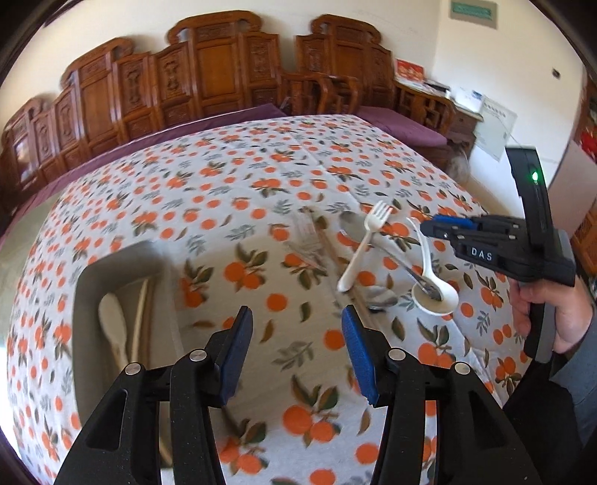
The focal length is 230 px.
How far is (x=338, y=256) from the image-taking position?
0.871 feet

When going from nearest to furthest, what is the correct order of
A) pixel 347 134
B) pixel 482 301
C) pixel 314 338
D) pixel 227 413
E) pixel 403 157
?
pixel 227 413 → pixel 314 338 → pixel 482 301 → pixel 403 157 → pixel 347 134

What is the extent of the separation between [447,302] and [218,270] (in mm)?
259

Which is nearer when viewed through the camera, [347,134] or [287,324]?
[287,324]

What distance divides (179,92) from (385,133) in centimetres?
104.1

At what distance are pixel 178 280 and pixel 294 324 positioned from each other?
0.14 metres

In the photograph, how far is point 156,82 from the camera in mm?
765

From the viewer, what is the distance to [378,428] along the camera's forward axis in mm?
145

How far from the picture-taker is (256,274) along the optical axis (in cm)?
24.5

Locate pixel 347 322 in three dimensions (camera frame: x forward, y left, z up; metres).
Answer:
(0.109, -0.024, -0.034)

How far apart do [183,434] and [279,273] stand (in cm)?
20.8

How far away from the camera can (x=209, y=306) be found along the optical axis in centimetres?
21.7

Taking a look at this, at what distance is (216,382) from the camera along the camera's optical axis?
0.221 feet

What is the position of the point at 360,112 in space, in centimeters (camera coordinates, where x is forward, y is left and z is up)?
(100.9, -32.8, 74.2)

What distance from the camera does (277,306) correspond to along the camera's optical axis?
0.726ft

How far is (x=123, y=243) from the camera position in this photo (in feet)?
0.88

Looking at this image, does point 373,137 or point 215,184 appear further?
point 373,137

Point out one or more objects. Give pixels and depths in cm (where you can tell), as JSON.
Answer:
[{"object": "grey tray", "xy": [84, 299]}, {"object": "pale spoon", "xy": [114, 328], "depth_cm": 17.2}, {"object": "tablecloth", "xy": [261, 179], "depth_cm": 36.7}]
